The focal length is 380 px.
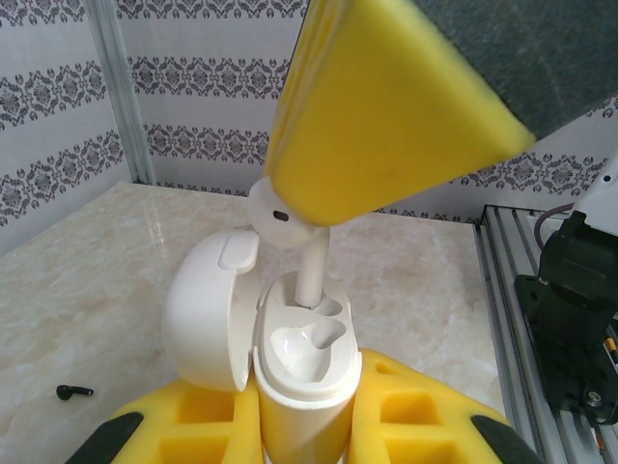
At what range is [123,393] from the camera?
1.233 feet

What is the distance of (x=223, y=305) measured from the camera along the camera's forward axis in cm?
6.7

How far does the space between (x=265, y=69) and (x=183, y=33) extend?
0.539 feet

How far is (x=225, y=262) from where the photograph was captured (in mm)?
74

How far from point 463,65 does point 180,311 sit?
0.059 metres

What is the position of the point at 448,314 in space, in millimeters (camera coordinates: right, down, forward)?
(178, 97, 462)

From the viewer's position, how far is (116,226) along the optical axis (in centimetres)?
65.2

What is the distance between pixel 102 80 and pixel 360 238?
0.589 metres

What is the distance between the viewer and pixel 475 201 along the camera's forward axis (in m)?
0.695

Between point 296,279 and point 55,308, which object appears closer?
point 296,279

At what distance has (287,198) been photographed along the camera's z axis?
0.072 metres

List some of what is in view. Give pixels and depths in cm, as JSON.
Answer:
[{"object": "charging case", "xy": [307, 372], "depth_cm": 7.7}, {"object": "earbud", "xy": [311, 266], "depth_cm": 8.8}]

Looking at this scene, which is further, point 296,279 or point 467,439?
point 296,279

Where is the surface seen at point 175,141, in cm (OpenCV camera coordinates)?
(-27.3, -20.0, 81.1)

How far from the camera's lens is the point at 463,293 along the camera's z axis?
49.4cm

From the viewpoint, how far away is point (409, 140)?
0.057m

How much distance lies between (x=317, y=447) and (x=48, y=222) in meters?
0.749

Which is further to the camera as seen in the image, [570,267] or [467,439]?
[570,267]
